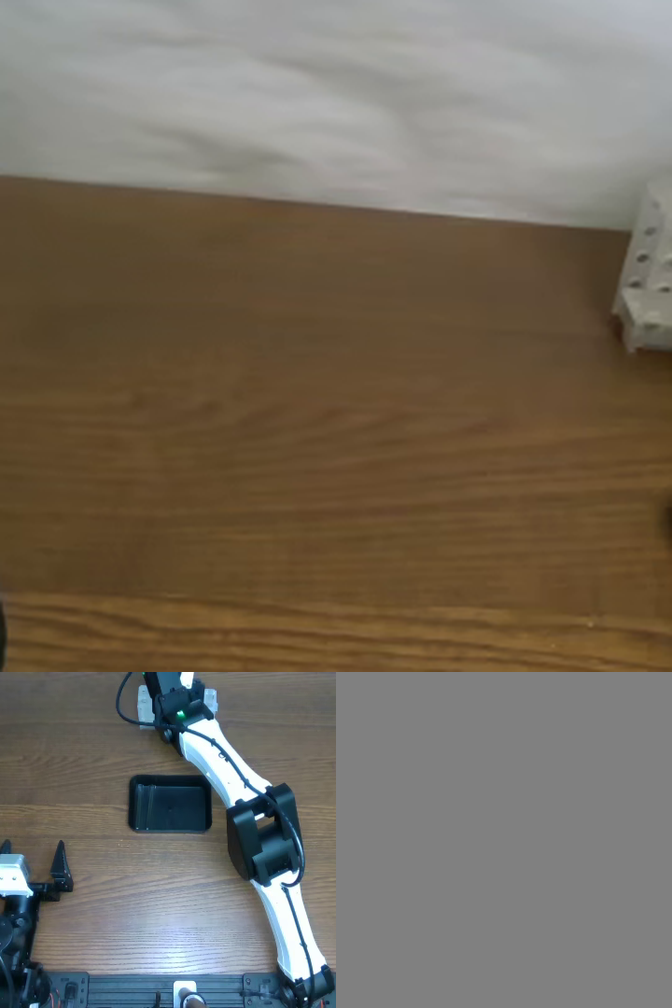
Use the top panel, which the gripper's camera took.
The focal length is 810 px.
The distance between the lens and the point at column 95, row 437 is 38.1 centimeters.
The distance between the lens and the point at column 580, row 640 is 29.9 centimeters.
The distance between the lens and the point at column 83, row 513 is 34.1 centimeters.
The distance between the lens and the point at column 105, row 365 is 43.0 centimeters.
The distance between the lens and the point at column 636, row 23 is 55.0 centimeters.
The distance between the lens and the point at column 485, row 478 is 37.3 centimeters.
